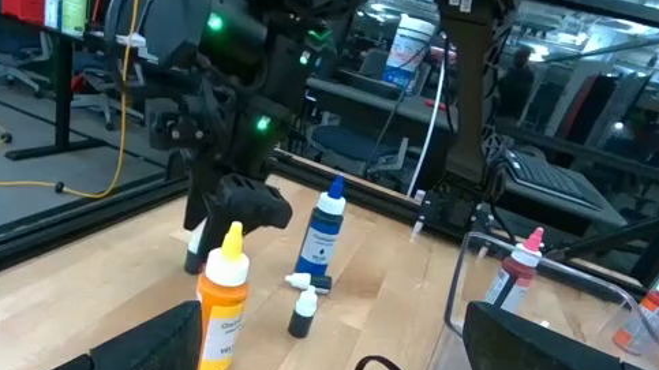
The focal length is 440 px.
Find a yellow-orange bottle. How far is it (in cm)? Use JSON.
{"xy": [221, 287], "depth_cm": 29.3}
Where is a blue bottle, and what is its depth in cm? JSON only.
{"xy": [325, 223], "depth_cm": 45.6}
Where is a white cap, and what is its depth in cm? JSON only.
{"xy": [307, 302], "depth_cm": 39.8}
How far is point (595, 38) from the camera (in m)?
2.990
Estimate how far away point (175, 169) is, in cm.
66.4
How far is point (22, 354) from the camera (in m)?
0.300
